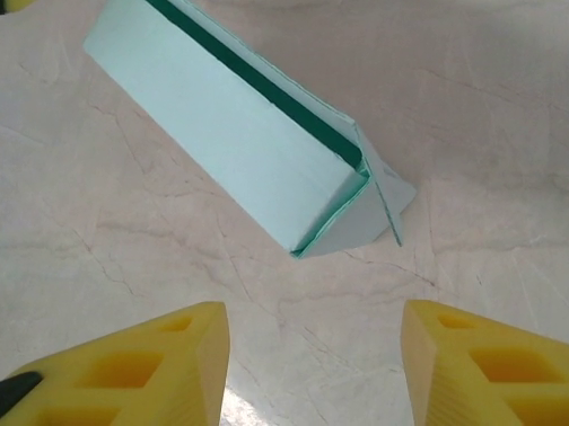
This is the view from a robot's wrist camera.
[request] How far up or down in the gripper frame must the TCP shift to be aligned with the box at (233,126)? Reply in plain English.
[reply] A correction of 0.3 inches up.
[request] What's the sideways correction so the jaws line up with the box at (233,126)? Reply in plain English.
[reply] Approximately 1.2 inches left.
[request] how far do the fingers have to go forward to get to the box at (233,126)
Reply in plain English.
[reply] The box at (233,126): 3.5 inches.
